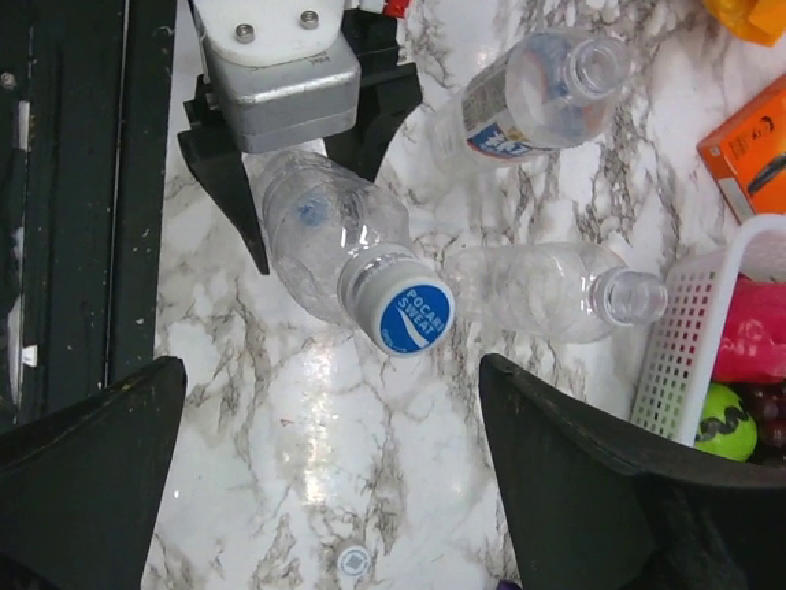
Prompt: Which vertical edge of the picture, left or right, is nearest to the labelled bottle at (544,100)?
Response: Right

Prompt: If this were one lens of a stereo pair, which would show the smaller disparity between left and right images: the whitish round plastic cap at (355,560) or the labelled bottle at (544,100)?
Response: The whitish round plastic cap

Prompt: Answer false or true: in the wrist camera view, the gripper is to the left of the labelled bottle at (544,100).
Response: True

